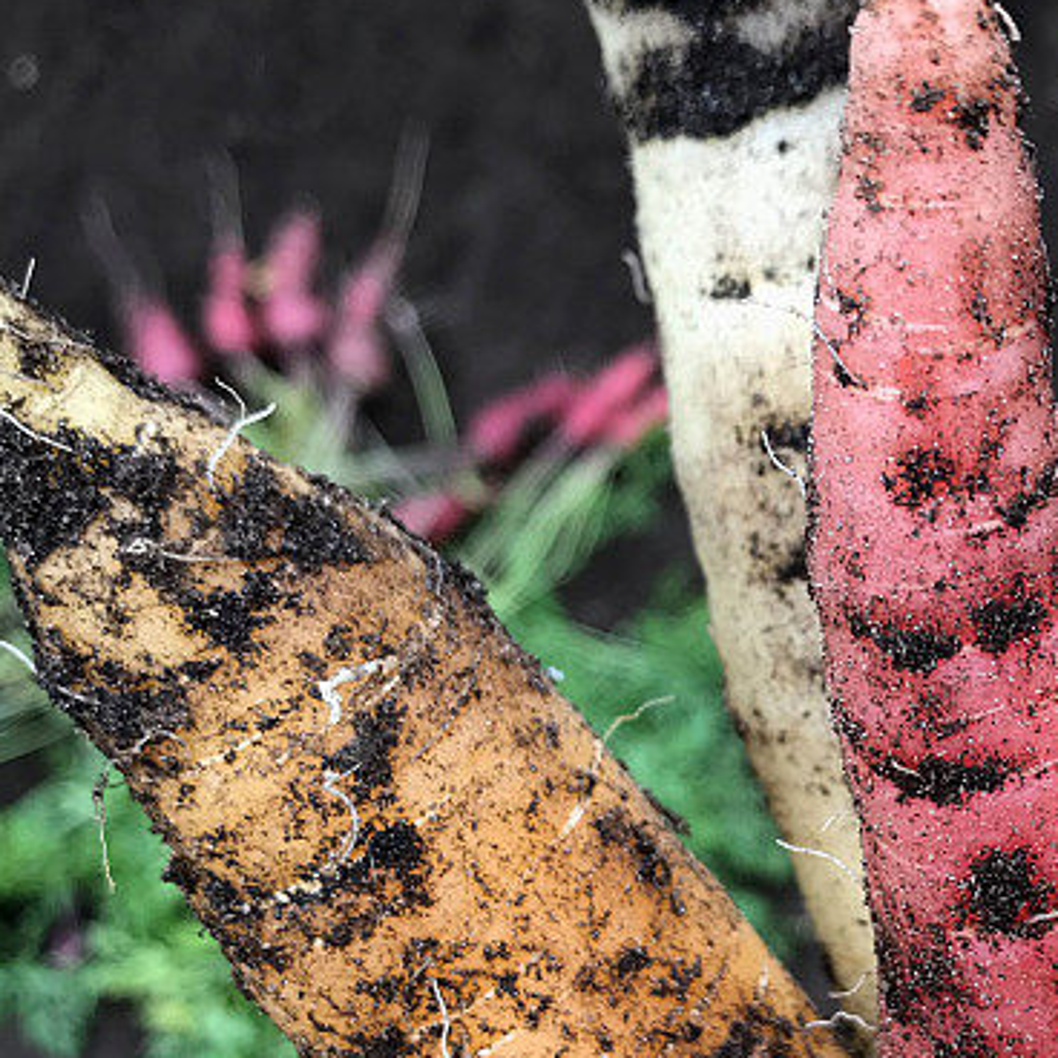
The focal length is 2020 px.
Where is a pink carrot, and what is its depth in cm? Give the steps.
Location: (294, 283)
Edges: (291, 349), (297, 208)
Size in the image = sqrt((297 - 291)^2 + (349 - 208)^2) = 141 px
Physical size: about 5.0 cm
Distance from the camera = focal length * physical size / size in the image = 2020 * 5.0 / 141 = 71.6 cm
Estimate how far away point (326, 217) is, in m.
0.737
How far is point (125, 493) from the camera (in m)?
0.308
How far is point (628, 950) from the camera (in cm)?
34.5
